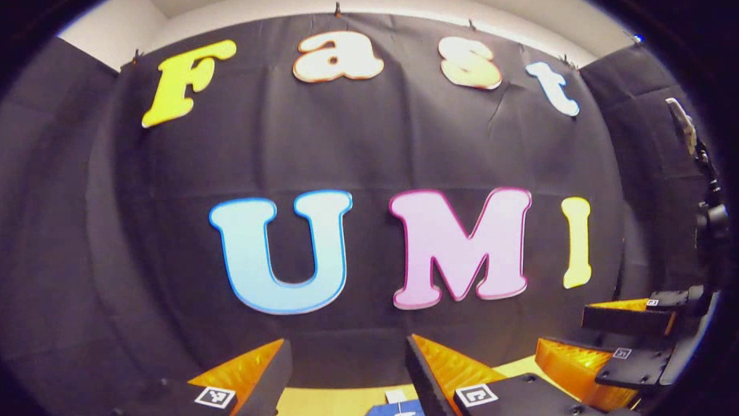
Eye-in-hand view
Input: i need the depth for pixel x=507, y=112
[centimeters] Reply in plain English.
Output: That's 59.8 cm.
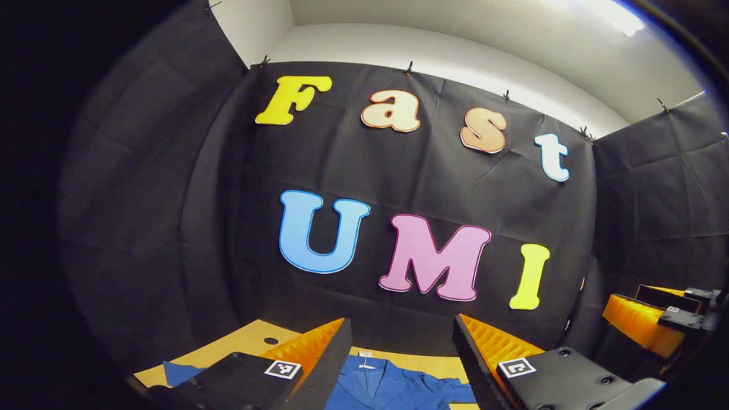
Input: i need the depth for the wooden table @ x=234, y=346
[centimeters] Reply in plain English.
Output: That's 53.4 cm.
